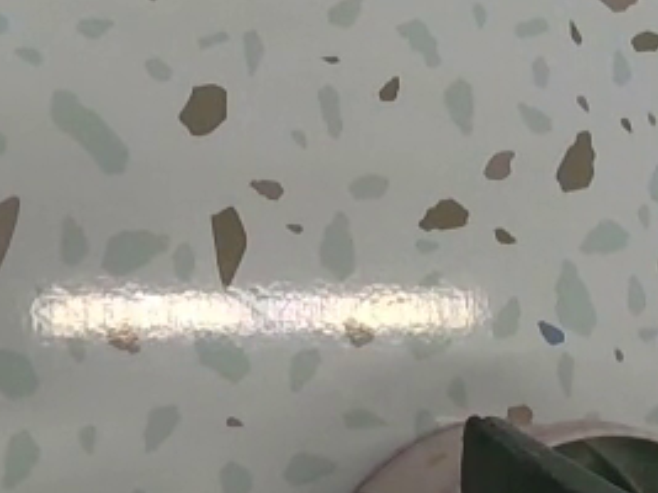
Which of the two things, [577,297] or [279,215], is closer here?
[279,215]

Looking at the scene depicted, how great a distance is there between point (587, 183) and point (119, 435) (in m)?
0.192

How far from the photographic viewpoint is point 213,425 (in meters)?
0.300

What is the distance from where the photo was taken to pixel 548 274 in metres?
0.351

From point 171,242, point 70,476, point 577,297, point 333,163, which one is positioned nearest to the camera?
point 70,476

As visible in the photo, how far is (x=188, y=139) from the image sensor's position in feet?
1.018

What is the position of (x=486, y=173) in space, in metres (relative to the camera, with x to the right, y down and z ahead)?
(0.055, -0.025, 0.348)

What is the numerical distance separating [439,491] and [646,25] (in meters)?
0.210

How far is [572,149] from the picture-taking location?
362 mm

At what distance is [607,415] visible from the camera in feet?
1.154

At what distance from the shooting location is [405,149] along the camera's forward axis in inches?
13.30

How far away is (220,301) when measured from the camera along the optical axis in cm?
30.6

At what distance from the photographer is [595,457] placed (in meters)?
0.300

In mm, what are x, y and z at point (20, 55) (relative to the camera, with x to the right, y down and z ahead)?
(-97, -60, 295)

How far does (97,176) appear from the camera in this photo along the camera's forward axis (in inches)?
11.73

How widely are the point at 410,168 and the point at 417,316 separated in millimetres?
51

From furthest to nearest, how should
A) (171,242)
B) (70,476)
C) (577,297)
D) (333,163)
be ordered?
(577,297) → (333,163) → (171,242) → (70,476)

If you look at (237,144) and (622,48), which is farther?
(622,48)

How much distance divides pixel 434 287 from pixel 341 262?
35mm

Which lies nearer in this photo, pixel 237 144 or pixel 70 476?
pixel 70 476

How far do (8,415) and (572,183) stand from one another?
214 mm

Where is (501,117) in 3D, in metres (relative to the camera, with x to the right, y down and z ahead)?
(0.061, -0.046, 0.353)
